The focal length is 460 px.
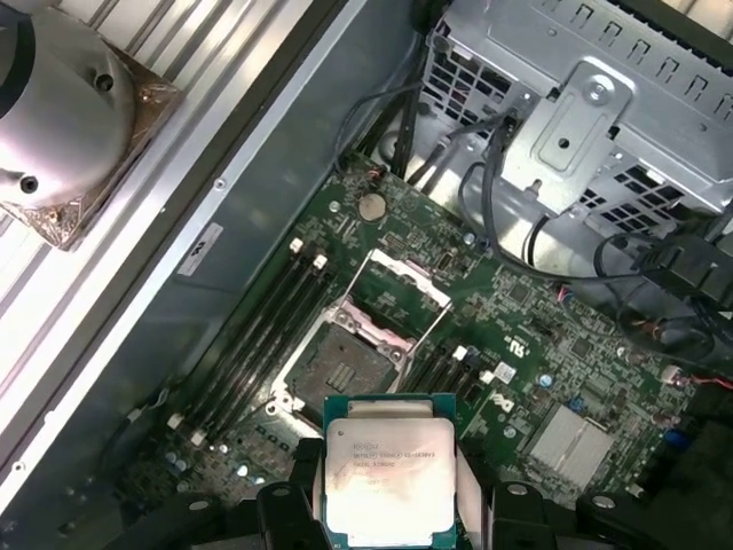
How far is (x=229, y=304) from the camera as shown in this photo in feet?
1.042

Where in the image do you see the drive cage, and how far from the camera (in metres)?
(574, 103), 0.253 metres

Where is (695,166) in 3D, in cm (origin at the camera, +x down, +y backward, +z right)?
(-6.3, -25.0, 18.5)

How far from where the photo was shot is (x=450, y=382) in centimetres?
31.8

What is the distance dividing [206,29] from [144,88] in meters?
0.073

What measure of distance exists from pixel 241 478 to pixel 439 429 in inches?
8.73

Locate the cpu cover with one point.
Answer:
(407, 276)

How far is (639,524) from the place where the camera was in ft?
0.318

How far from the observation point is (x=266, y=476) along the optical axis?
1.045 feet

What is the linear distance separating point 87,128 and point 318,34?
218 millimetres

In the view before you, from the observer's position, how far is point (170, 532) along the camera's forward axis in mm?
95

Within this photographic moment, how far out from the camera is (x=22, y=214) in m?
0.352

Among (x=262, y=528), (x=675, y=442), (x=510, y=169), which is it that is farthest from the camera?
(x=675, y=442)

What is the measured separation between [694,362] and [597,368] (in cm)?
6.4

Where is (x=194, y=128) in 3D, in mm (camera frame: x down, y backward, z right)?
(-122, -366, -137)

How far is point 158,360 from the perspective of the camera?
0.270 m

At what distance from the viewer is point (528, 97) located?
0.867 ft

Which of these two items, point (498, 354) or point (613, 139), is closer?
point (613, 139)

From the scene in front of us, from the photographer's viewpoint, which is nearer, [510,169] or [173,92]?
[510,169]
